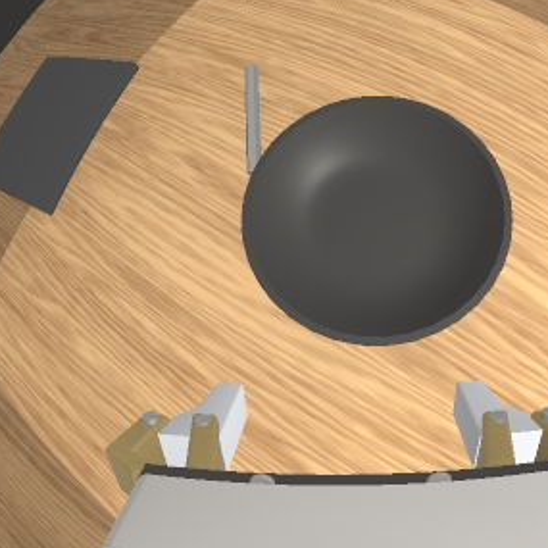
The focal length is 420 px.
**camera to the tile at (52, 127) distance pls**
About 226 mm.

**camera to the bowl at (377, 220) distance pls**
About 161 mm.

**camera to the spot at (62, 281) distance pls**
About 200 mm.

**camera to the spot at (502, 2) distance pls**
About 181 mm.

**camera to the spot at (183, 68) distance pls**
About 216 mm.

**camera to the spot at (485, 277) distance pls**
About 127 mm.

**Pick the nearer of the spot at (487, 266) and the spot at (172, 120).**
The spot at (487, 266).

